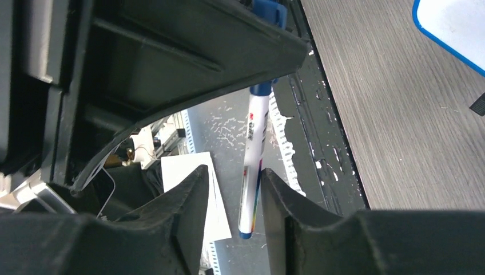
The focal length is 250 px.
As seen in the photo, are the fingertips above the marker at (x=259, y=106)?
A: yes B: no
B
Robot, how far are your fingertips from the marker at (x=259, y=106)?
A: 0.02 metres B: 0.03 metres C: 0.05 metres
C
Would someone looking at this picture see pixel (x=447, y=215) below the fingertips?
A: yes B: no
A
